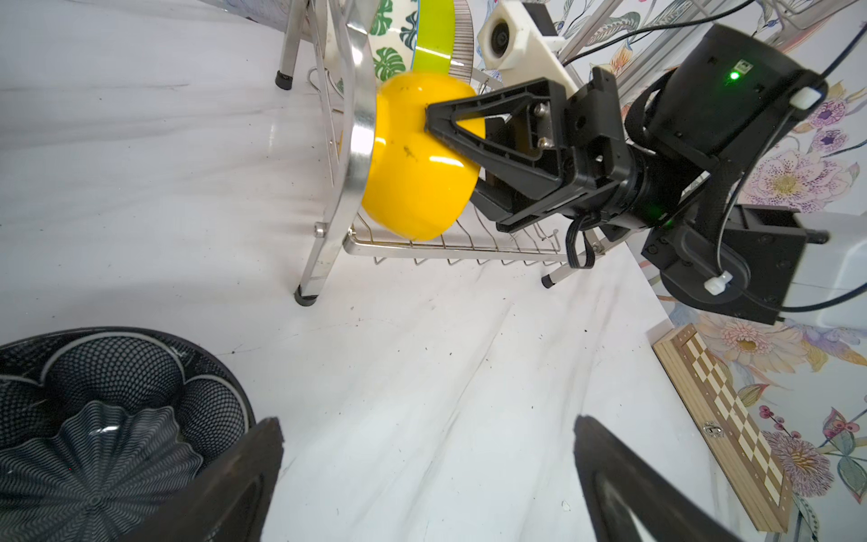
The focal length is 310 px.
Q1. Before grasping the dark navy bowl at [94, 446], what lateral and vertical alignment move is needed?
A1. Aligning the claw with the dark navy bowl at [94, 446] in the gripper frame takes 152 mm to the left and 44 mm down.

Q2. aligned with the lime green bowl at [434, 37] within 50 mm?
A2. No

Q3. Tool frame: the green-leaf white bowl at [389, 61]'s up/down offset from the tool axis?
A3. In the tool frame, the green-leaf white bowl at [389, 61]'s up/down displacement from the approach line is 112 mm up.

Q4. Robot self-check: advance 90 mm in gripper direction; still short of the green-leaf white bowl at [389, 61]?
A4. Yes

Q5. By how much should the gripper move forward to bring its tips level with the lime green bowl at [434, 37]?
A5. The axial distance from the jaws to the lime green bowl at [434, 37] is 221 mm.

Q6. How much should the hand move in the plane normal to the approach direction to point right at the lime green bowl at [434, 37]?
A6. To line the gripper up with the lime green bowl at [434, 37] in its own frame, it should move 7 mm to the right and 128 mm up.

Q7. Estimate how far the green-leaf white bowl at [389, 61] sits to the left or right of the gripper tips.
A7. The lateral move that lines the hand up with the green-leaf white bowl at [389, 61] is 26 mm to the left.

